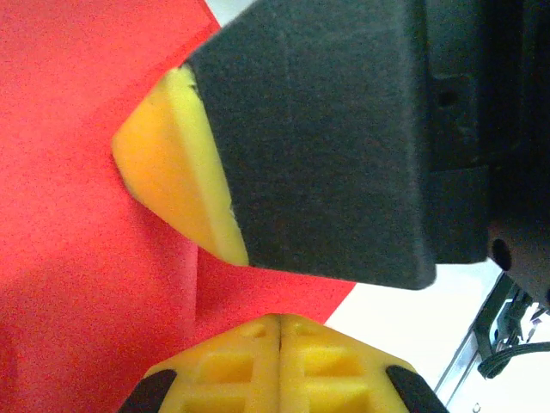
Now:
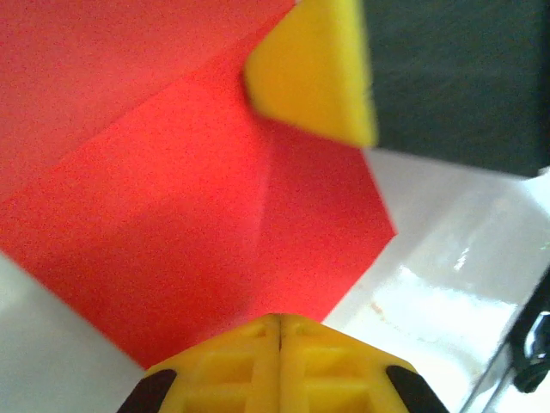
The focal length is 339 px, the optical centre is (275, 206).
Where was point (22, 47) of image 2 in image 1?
out of view
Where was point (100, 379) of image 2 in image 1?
out of view
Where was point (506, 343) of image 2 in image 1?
[471, 332]
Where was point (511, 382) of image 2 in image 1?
[477, 368]
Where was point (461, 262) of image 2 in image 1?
hidden
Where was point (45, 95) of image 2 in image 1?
out of view
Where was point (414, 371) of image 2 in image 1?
on the gripper
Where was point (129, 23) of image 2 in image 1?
out of view
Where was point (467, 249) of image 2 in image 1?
hidden
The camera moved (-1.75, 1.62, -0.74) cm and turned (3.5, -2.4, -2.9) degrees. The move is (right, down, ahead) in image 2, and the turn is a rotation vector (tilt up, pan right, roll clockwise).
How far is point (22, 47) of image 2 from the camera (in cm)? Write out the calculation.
Match in image 1: out of view, so can't triangulate
Estimated depth: about 6.7 cm
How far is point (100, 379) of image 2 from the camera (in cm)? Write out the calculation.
Match in image 1: out of view, so can't triangulate
Estimated depth: about 8.7 cm
